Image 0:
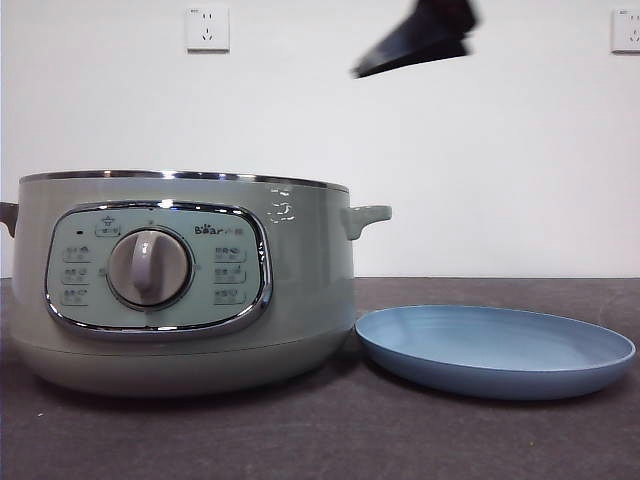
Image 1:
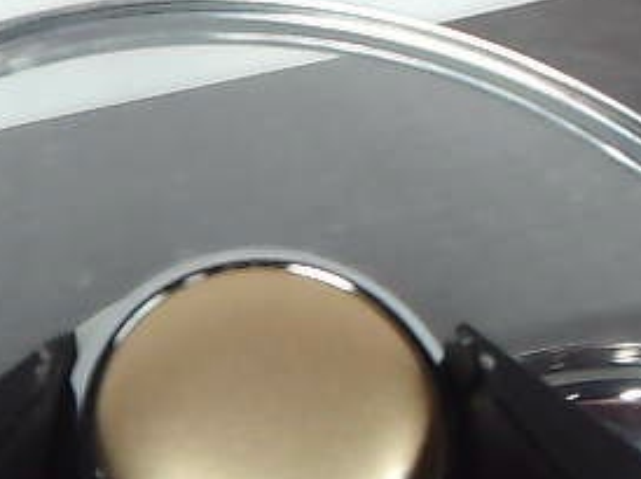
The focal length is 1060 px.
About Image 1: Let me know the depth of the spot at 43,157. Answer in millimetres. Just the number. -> 790
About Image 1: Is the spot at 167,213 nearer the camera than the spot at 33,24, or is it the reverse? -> spot at 33,24
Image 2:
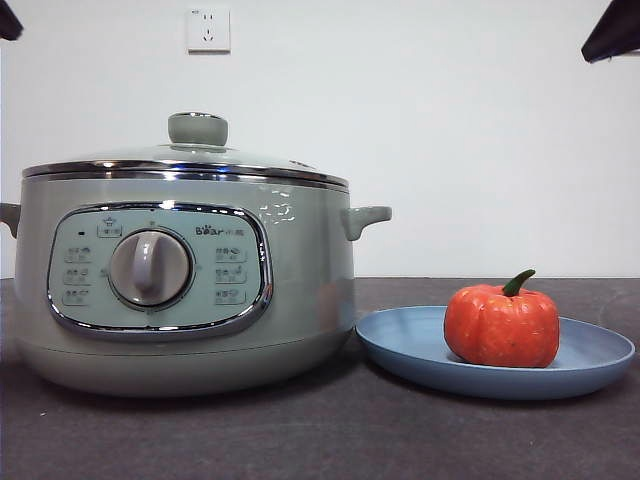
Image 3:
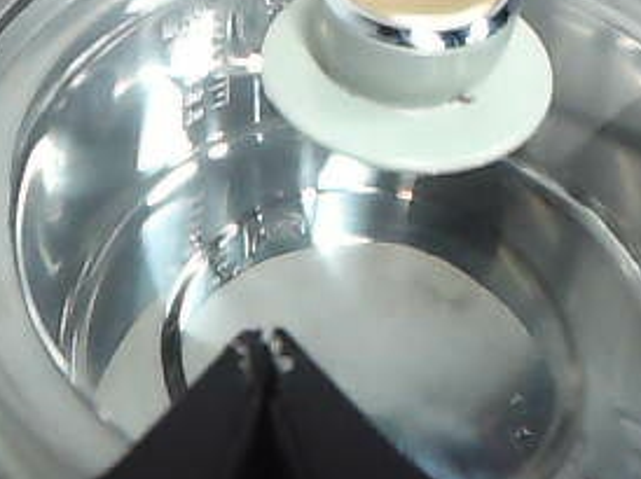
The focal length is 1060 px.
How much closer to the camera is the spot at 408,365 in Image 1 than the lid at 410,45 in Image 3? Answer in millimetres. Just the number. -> 110
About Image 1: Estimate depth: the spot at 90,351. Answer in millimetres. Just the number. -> 121
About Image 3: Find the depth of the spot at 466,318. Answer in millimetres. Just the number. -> 388
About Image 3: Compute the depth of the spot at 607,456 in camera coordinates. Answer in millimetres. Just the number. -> 344
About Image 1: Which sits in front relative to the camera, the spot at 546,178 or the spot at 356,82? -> spot at 546,178
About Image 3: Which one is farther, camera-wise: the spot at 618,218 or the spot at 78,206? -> spot at 618,218
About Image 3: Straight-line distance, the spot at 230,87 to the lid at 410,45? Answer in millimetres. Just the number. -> 133
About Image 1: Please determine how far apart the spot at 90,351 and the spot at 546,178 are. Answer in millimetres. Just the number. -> 635
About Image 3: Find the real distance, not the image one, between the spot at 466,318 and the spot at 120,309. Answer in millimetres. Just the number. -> 126
